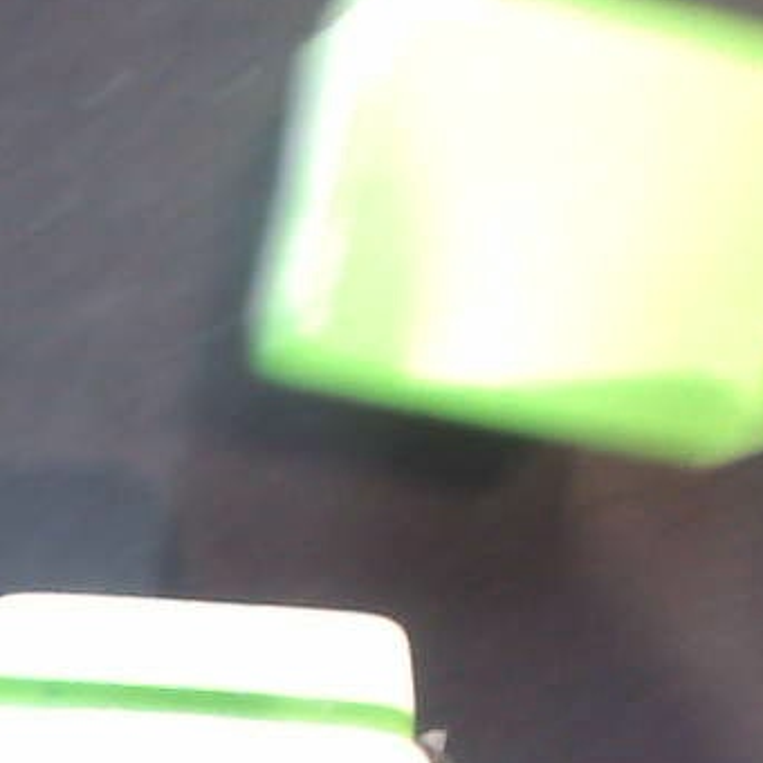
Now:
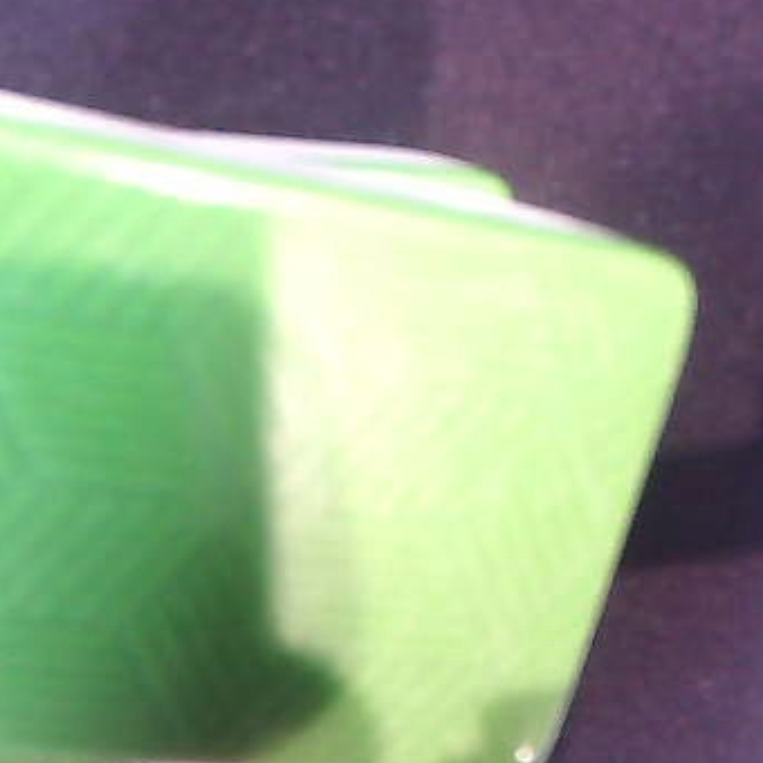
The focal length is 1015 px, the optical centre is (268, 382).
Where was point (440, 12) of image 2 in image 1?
out of view
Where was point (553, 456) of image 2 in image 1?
out of view
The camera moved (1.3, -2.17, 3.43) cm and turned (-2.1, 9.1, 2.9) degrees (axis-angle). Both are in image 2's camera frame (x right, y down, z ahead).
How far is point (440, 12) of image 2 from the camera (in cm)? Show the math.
Match in image 1: out of view, so can't triangulate
Estimated depth ≈ 8.8 cm
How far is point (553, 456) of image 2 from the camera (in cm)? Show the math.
Match in image 1: out of view, so can't triangulate
Estimated depth ≈ 5.5 cm
